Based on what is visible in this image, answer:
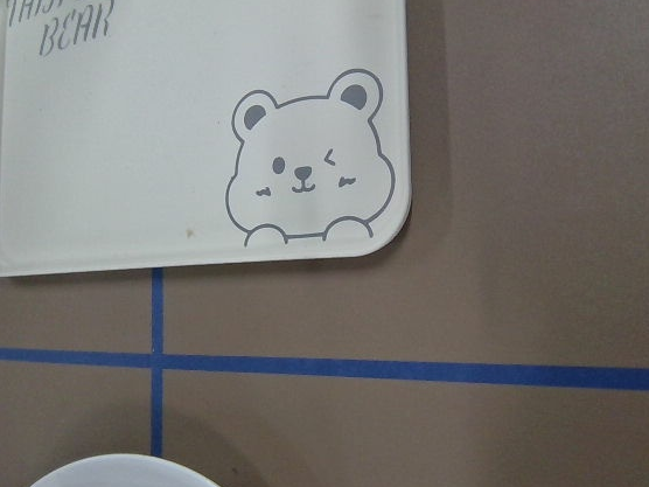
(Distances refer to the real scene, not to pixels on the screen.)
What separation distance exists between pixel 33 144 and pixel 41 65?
0.217ft

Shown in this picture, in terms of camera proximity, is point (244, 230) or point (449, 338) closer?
point (449, 338)

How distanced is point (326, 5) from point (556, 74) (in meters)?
0.146

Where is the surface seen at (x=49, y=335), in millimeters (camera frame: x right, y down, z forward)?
(-215, 72, 426)

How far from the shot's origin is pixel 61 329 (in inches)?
16.58

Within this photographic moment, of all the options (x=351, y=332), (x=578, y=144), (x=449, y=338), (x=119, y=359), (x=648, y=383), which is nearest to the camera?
(x=648, y=383)

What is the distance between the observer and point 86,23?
1.424 ft

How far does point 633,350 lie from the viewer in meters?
0.247

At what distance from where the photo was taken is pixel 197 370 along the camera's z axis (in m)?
0.359

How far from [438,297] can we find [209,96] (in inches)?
8.18

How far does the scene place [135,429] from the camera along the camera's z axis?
0.379 meters

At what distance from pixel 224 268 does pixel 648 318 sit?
243mm

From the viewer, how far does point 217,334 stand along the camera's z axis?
1.163 ft

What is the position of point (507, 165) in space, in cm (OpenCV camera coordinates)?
(9.5, -4.1, 28.0)

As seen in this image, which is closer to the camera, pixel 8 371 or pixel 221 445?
pixel 221 445

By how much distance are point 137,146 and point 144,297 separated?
110mm

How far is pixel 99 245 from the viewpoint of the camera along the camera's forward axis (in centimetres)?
40.7

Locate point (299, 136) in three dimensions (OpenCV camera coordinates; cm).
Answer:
(-1.6, -6.7, 33.7)

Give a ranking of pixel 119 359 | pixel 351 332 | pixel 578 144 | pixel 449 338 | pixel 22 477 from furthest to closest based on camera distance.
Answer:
pixel 22 477 > pixel 119 359 > pixel 351 332 > pixel 449 338 > pixel 578 144

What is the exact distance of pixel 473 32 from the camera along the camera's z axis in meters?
0.294

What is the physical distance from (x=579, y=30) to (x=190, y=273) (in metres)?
0.272

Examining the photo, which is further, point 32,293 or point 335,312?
point 32,293

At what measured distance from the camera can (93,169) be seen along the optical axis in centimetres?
41.7
